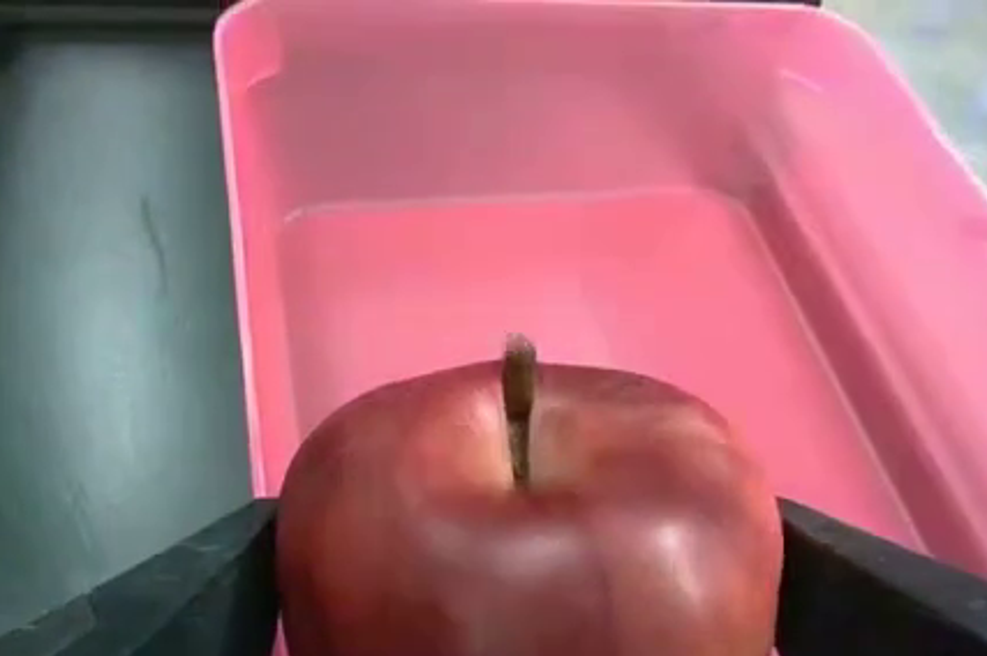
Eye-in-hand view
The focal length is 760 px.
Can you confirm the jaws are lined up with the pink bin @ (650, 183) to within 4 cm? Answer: No
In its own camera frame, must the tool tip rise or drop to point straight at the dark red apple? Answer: up
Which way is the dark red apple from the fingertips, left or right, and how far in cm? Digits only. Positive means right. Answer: -0.4
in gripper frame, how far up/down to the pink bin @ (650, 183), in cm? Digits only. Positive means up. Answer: 3.7
